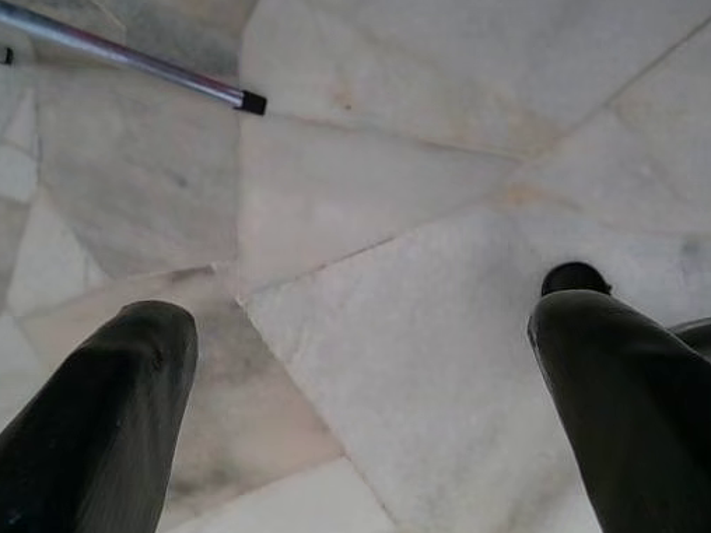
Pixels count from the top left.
Question: Could you work out the distance between the point at (374, 133) and the point at (470, 207) in mm? Leave out the unit.
Answer: 138

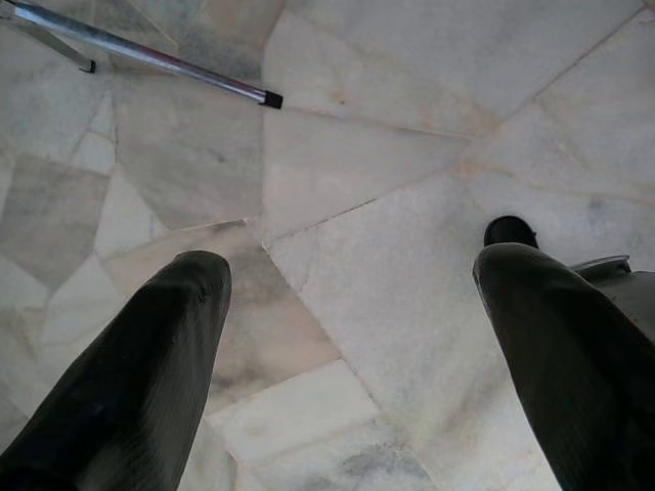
Question: Could you work out the distance between the point at (126, 100) and the point at (197, 137) in mm? Leave out the unit.
Answer: 170

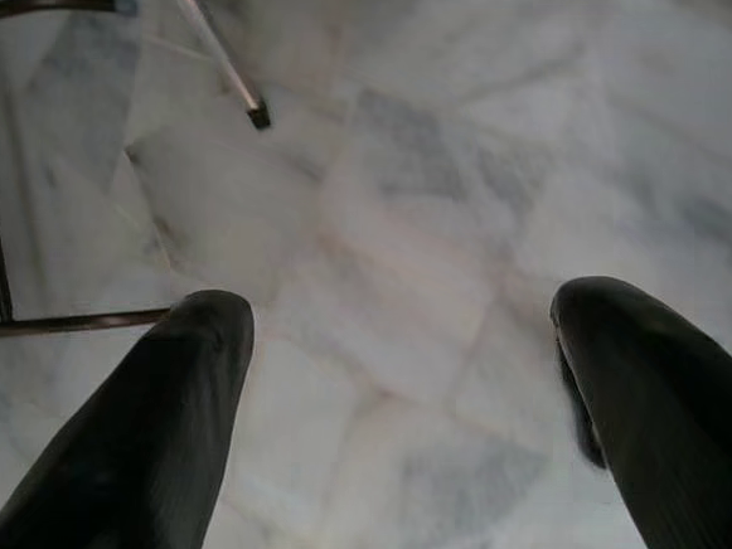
Question: Could you work out the distance between the point at (357, 296) and the point at (178, 192) in mm? Leave out the unit.
Answer: 336

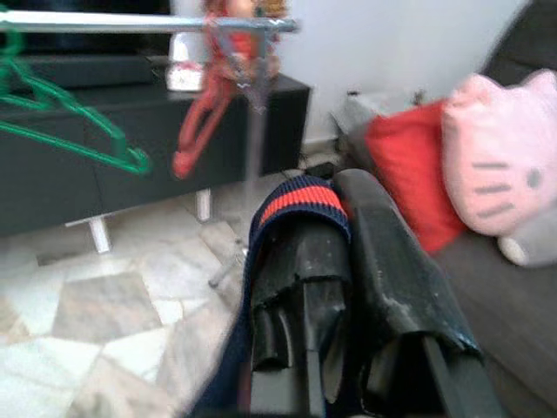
Question: Could you work out the distance between the point at (513, 160) and the point at (514, 192) in mm? Leave out the unit.
Answer: 64

